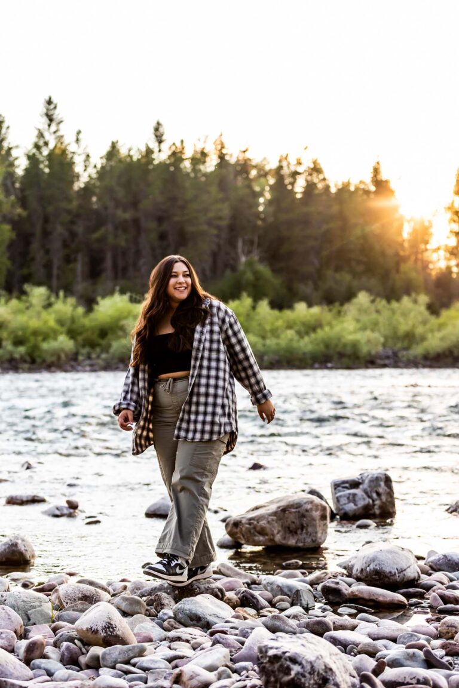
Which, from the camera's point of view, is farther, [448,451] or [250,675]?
[448,451]

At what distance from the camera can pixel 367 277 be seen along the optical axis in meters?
64.2

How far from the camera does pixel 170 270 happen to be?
475 centimetres

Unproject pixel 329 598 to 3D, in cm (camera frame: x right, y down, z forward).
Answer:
(56, 143, 471)

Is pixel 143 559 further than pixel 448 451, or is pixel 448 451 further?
pixel 448 451

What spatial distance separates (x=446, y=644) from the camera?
12.0 feet

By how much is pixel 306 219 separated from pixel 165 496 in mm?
56574

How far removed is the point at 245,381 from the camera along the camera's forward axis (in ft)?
15.8

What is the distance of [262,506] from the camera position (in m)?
6.37

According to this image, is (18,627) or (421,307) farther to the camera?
(421,307)

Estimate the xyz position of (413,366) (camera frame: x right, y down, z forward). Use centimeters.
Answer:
(808, 98, 3672)

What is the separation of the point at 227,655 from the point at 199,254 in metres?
55.5

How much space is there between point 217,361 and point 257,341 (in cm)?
3407

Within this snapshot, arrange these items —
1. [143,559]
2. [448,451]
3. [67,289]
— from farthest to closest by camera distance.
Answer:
[67,289] → [448,451] → [143,559]

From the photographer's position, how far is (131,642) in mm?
3682

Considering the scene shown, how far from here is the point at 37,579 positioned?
203 inches

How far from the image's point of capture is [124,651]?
3494 millimetres

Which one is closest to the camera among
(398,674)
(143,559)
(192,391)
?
(398,674)

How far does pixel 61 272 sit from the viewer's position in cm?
6084

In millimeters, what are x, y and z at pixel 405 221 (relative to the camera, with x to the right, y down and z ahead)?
(15918, -11107, 75812)

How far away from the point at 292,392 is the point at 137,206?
1644 inches

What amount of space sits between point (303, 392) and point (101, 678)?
64.0 ft

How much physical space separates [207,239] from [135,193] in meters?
7.23
